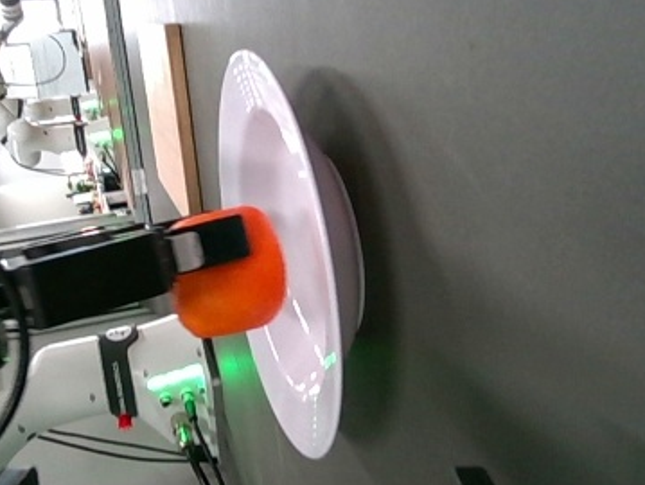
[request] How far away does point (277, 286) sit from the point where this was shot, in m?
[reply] 0.35 metres
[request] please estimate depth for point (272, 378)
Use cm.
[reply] 43 centimetres
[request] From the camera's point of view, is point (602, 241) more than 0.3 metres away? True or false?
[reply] False
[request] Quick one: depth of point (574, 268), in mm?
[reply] 190 millimetres
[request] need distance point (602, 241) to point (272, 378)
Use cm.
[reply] 29 centimetres
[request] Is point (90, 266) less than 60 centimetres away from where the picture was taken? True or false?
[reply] True
